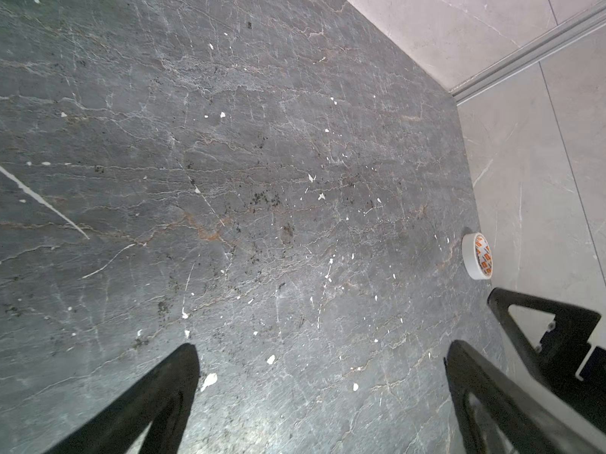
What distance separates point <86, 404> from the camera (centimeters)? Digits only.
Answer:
16.7
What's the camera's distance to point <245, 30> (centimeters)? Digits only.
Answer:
28.9
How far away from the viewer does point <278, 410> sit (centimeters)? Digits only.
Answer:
22.9
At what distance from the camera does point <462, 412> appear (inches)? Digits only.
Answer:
3.2
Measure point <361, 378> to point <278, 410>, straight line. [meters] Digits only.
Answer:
0.104
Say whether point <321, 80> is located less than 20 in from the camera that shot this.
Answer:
yes
